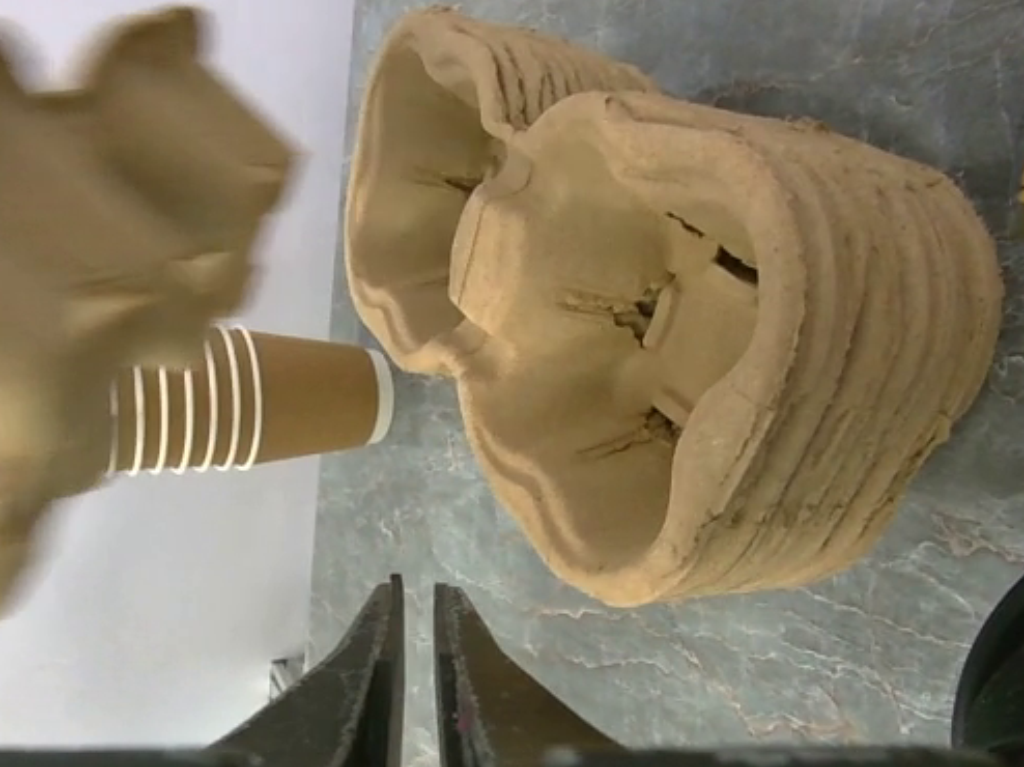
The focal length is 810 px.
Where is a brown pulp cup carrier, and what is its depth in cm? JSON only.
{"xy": [716, 326], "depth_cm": 20.1}
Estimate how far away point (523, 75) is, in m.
0.222
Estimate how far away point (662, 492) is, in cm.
20.0
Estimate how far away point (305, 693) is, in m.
0.094
